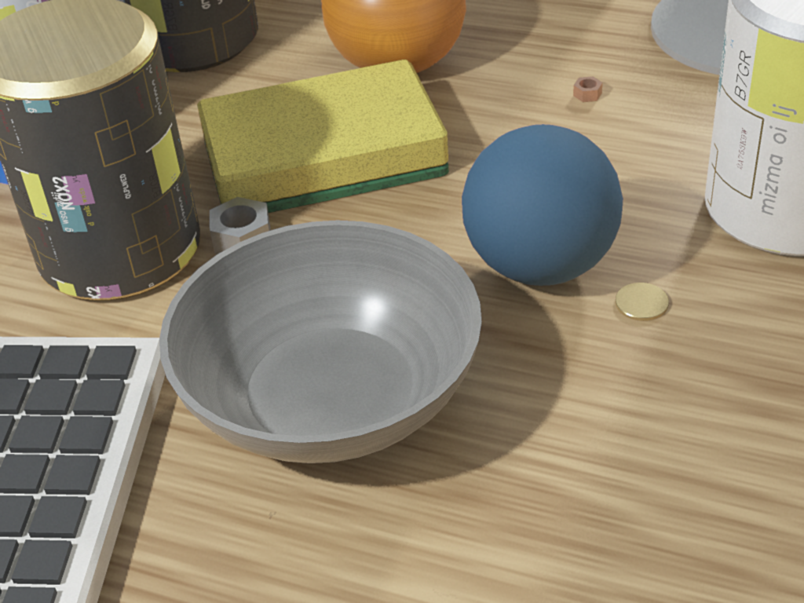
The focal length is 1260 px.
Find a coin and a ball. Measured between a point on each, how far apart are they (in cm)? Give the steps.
Coin: at (641, 301), depth ≈ 52.0 cm
Ball: at (542, 205), depth ≈ 48.8 cm
Offset across the image ≈ 5.8 cm
Depth offset = 52.0 − 48.8 = 3.2 cm
Distance = √(offset across the image² + depth offset²) = √(5.8² + 3.2²) = 6.6 cm
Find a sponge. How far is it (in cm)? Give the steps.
Location: (324, 137)
Edge pixels: (210, 161), (437, 114)
Size in pixels = √((437 − 210)² + (161 − 114)²) = 232 px
True size ≈ 10.8 cm
Depth = focal length × true size ÷ size in pixels = 1260 × 10.8 ÷ 232 = 58.7 cm
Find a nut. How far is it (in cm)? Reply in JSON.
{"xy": [587, 89], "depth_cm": 63.1}
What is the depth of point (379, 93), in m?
0.607
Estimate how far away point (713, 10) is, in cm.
68.6
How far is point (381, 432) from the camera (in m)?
0.430
